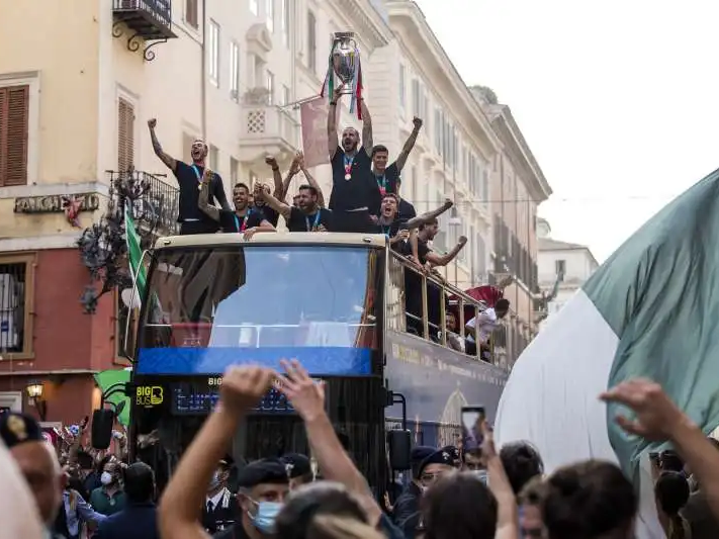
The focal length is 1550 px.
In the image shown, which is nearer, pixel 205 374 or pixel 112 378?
pixel 205 374

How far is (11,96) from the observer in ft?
92.2

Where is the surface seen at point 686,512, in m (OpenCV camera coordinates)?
(1.66, 1.24, 7.93)

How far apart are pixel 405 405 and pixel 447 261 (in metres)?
4.90

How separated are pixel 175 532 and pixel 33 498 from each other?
410 millimetres

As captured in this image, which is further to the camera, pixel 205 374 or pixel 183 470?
pixel 205 374

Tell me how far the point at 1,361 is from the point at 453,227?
2691 centimetres

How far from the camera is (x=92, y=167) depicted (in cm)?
2746

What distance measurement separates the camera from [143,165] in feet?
96.6

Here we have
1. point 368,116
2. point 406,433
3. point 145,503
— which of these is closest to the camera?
point 145,503

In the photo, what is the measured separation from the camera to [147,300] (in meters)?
14.4

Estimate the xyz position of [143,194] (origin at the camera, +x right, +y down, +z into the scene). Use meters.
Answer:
(-3.89, -1.35, 27.92)

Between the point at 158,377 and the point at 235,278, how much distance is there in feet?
3.80

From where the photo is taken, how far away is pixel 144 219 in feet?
91.9

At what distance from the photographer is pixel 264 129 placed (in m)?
33.9

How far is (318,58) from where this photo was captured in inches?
1609

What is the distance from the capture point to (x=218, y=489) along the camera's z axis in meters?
11.9

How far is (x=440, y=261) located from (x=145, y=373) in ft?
17.3

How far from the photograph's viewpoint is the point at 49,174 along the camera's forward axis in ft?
91.1

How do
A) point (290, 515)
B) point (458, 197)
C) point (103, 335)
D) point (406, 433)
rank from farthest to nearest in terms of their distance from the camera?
point (458, 197), point (103, 335), point (406, 433), point (290, 515)

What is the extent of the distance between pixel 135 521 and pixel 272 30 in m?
30.1

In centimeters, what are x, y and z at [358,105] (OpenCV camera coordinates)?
(-1, -209, 1988)

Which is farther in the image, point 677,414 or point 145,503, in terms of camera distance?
point 145,503
